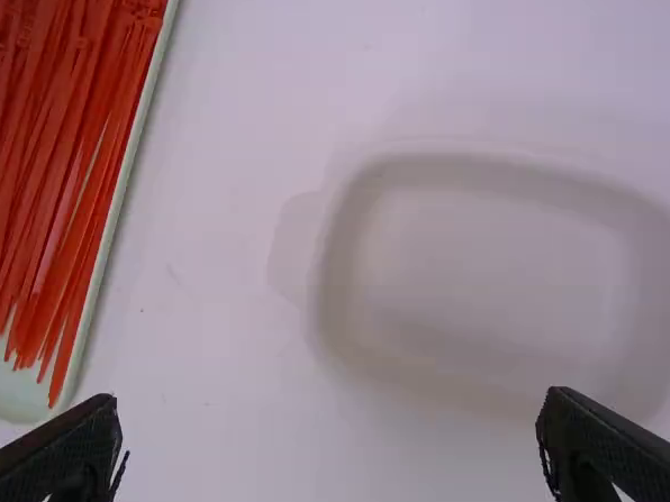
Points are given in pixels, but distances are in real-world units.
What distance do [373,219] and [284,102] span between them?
10.1 cm

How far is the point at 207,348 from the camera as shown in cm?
28.7

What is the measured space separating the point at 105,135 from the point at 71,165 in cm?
3.3

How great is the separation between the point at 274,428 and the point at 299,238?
0.396ft

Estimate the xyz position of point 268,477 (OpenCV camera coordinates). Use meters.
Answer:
(-0.042, 0.141, 0.271)

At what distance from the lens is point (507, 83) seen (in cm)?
27.5

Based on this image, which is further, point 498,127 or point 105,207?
point 105,207

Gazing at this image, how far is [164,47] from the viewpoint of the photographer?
1.019 feet

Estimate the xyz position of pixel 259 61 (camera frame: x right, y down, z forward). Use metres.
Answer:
(-0.052, -0.131, 0.304)

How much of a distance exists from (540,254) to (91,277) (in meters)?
0.289

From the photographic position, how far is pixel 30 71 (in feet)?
1.054

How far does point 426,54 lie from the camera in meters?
0.285

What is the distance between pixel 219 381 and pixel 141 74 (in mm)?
217

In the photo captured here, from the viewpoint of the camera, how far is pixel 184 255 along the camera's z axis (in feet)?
0.973

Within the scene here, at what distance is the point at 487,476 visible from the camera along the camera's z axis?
251mm

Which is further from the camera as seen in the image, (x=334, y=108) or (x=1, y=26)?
(x=1, y=26)

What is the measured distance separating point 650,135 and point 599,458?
25.2 cm

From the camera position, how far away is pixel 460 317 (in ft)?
0.859

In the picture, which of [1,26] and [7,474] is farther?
[1,26]

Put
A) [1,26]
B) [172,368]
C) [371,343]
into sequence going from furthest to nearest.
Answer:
[1,26], [172,368], [371,343]

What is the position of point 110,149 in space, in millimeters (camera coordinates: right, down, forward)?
(-157, -71, 305)

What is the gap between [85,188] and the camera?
306 millimetres

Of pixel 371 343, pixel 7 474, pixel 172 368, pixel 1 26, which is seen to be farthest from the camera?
pixel 1 26
